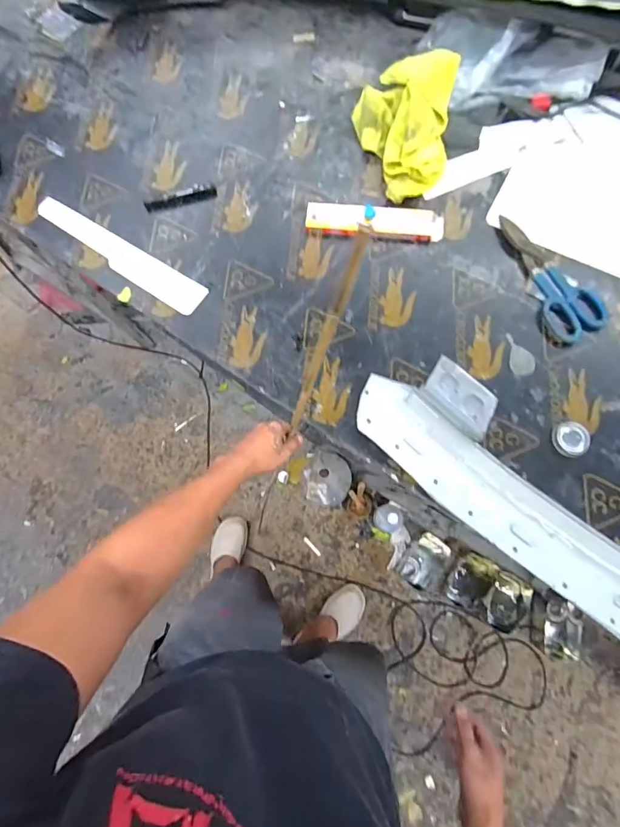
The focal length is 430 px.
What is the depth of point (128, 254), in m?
0.77
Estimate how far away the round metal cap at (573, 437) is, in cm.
65.7
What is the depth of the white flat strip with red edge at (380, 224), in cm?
76.6
